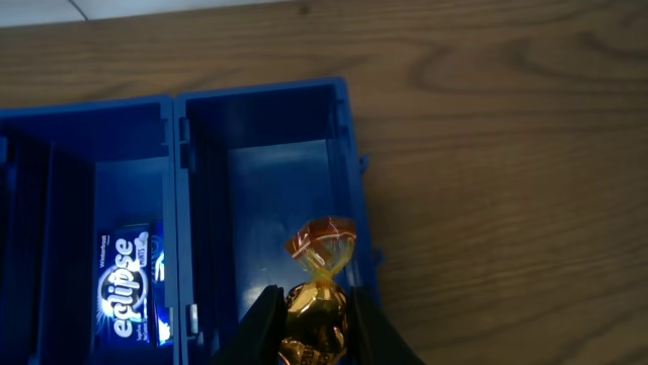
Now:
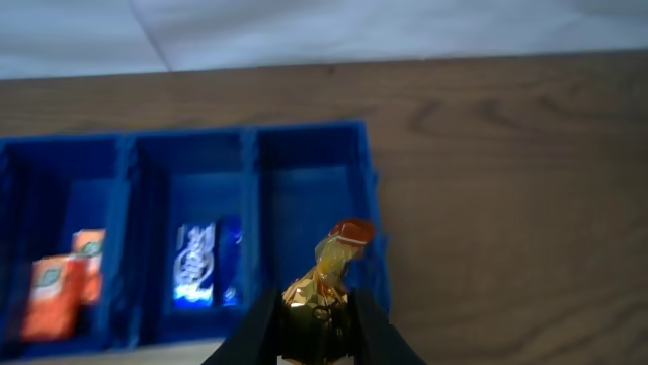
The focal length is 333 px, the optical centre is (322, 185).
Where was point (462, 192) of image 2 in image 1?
[480, 166]
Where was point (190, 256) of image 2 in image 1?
[119, 274]
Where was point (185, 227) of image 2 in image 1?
[110, 235]
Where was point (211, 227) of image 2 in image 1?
[144, 234]
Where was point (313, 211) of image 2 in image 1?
[285, 202]
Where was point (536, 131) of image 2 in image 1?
[575, 80]
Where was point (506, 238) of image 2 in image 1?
[538, 225]
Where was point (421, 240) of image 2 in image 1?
[428, 233]
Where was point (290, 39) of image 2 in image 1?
out of view
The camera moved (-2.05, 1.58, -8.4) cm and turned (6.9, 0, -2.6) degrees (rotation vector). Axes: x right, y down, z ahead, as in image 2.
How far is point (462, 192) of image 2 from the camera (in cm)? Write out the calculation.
In image 1: (480, 166)
Lens distortion: small
With the camera's turn undone = (480, 166) rotated by (-6.9, 0, 2.6) degrees = (480, 213)
Parallax in y = 213 − 192 = 21 px
Pixels from centre = 213 − 185 = 28 px
Depth = (focal length × move down − pixels from centre × move ahead) / parallax = (333 × 1.58 − 28 × (-8.4)) / 21 = (526.14 − (-235.2)) / 21 = 761.34 / 21 = 36.3 cm
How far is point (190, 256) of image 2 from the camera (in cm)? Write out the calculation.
In image 1: (119, 274)
Lens distortion: small
With the camera's turn undone = (119, 274) rotated by (-6.9, 0, 2.6) degrees = (106, 309)
Parallax in x = 106 − 190 = -84 px
Pixels from centre = 106 − 322 = -216 px
Depth = (focal length × move right − pixels from centre × move ahead) / parallax = (333 × (-2.05) − (-216) × (-8.4)) / (-84) = (-682.65 − 1814.4) / (-84) = -2497.05 / (-84) = 29.7 cm
